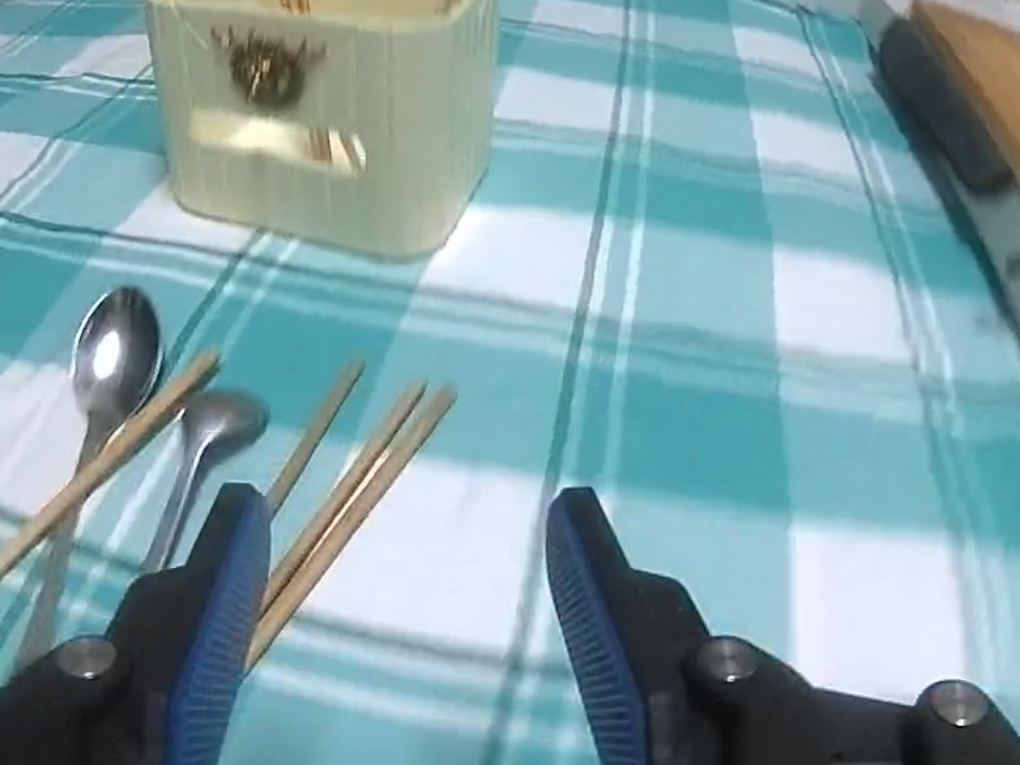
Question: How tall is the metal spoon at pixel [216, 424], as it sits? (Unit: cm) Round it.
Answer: 2

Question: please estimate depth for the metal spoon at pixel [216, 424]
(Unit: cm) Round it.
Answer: 30

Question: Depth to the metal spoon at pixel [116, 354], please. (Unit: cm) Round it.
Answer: 32

